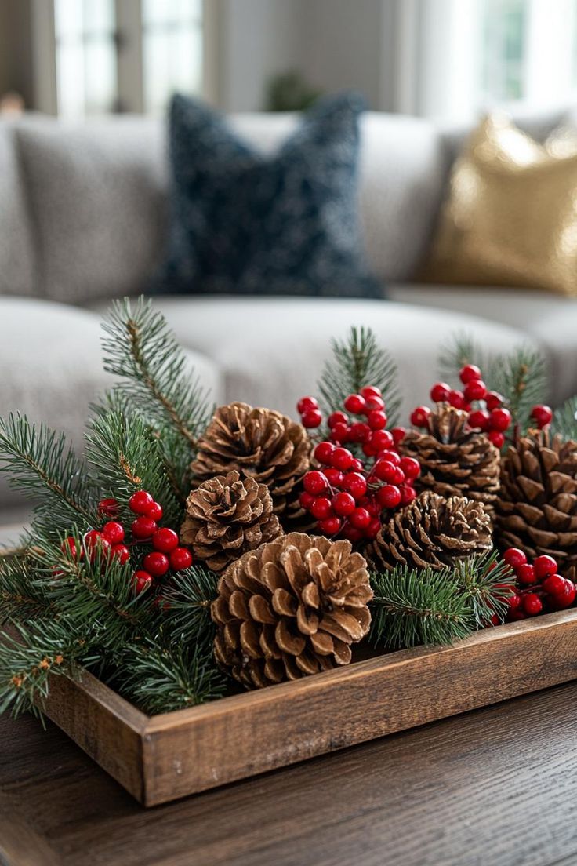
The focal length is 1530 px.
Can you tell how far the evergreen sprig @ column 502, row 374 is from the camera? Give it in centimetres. 106.6 cm.
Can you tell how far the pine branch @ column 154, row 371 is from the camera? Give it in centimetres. 96.1 cm.
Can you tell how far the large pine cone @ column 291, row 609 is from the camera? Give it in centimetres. 80.5 cm.
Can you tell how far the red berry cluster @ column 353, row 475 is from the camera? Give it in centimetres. 86.8 cm.
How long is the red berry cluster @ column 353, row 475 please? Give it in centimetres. 8.9 cm.
